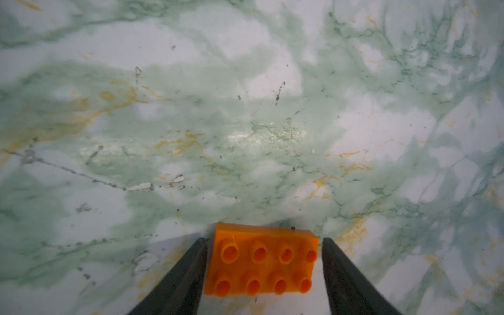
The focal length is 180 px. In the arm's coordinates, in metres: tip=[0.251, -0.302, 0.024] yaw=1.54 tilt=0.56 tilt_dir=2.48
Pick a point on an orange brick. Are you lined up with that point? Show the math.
Orange brick: at (263, 259)
Going straight down, the gripper lands at: (260, 247)
Gap right in the picture ~ 0.001 m
Gap up in the picture ~ -0.006 m
Picture right, in the arm's axes = (cos(yaw), sin(yaw)) = (cos(1.54), sin(1.54)) = (0.031, 1.000)
Picture up, in the arm's axes = (-sin(yaw), cos(yaw)) = (-1.000, 0.031)
Move = gap right * picture right + gap up * picture up = 0.001 * (0.031, 1.000) + (-0.006) * (-1.000, 0.031) = (0.006, 0.001) m
Goal = tip + move = (0.251, -0.302) + (0.006, 0.001) = (0.257, -0.301) m
Distance to move = sqrt(0.006**2 + 0.001**2) = 0.006 m
Lined up (within 0.02 m)? 0.006 < 0.02, so yes
